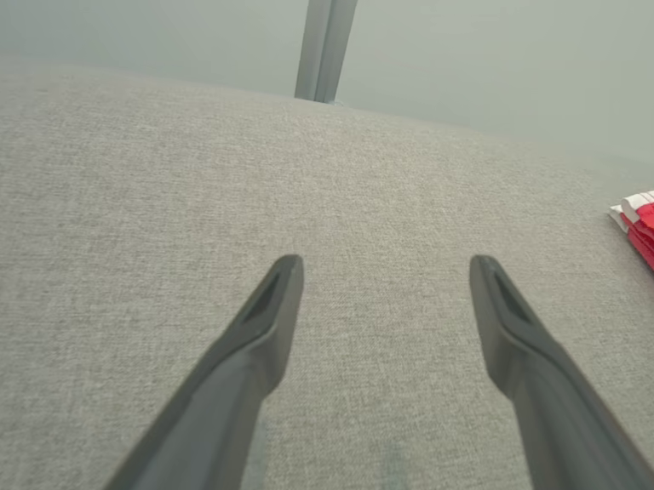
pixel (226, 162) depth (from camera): 25 centimeters
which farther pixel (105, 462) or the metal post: The metal post
